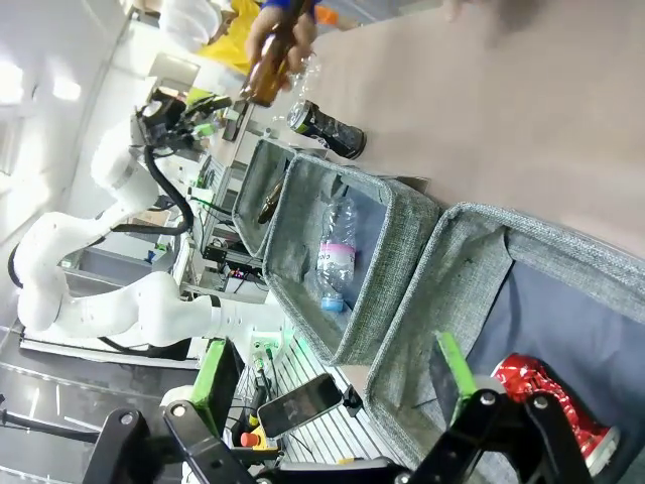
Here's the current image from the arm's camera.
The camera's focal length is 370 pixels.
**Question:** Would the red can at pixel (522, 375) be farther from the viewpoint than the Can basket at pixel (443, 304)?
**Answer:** no

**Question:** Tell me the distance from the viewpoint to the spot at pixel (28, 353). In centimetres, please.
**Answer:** 253.4 cm

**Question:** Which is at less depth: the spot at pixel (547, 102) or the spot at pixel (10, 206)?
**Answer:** the spot at pixel (547, 102)

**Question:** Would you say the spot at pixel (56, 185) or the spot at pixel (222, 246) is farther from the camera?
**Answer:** the spot at pixel (56, 185)

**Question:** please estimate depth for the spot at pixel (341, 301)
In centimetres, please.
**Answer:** 52.9 cm

